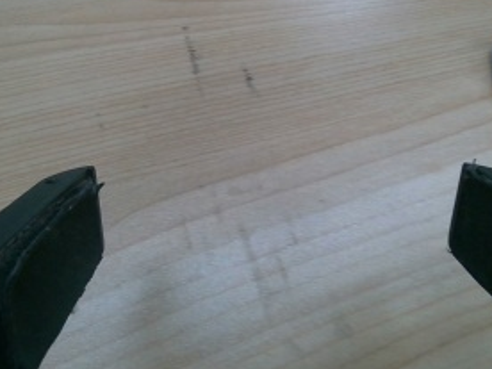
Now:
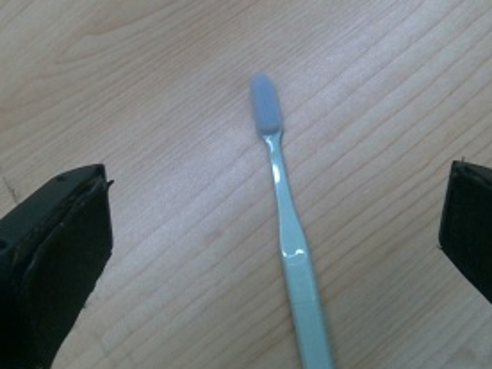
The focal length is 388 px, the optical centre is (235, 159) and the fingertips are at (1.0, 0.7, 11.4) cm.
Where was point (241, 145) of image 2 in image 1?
[476, 92]
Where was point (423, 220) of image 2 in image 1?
out of view
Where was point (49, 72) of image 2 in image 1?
out of view
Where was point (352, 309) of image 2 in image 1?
out of view
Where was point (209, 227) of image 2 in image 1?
[426, 156]
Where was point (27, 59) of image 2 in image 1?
out of view
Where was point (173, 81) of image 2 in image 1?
[406, 20]
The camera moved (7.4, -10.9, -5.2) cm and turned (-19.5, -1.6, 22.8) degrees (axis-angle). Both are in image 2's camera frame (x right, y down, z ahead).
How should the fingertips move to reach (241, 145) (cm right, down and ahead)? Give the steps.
In image 1: (476, 92)
Lens distortion: small
Corrected for the turn = (476, 92) rotated by (19.5, 1.6, -22.8) degrees = (453, -174)
Shift in y = -174 − 145 = -319 px
Pixels from centre = -174 − 159 = -333 px
Depth = (focal length × move down − pixels from centre × move ahead) / shift = (388 × (-10.9) − (-333) × (-5.2)) / (-319) = (-4229.2 − 1731.6) / (-319) = -5960.8 / (-319) = 18.7 cm
Right of the camera = (x − centre x) × depth / focal length = (241 − 235) × 18.7 / 388 = 0.3 cm
Down from the camera = (y − centre y) × depth / focal length = (145 − 159) × 18.7 / 388 = -0.7 cm
Offset = (right, down, depth) − fingertips = (0.3, -0.7, 18.7) − (1.0, 0.7, 11.4) = (-0.7, -1.4, 7.3) cm
Between the fingers? no
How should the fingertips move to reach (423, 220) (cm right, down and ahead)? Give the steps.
In image 1: out of view, so can't triangulate
Depth ≈ 16.9 cm
Right of the camera = (x − centre x) × depth / focal length = (423 − 235) × 16.9 / 388 = 8.2 cm
Down from the camera = (y − centre y) × depth / focal length = (220 − 159) × 16.9 / 388 = 2.7 cm
Offset = (right, down, depth) − fingertips = (8.2, 2.7, 16.9) − (1.0, 0.7, 11.4) = (7.2, 2.0, 5.5) cm
Between the fingers? no
